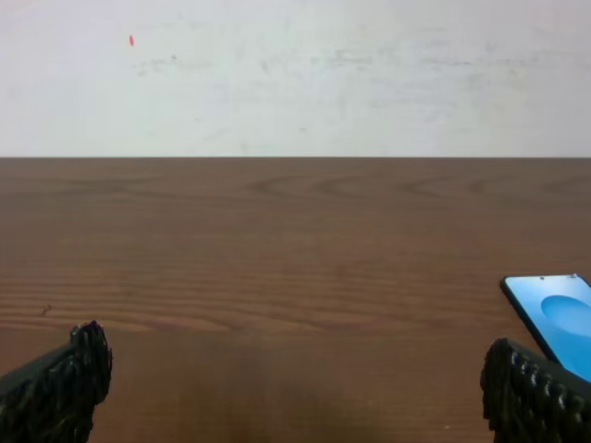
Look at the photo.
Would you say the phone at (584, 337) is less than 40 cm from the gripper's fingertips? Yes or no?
Yes.
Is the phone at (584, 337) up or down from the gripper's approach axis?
Down.
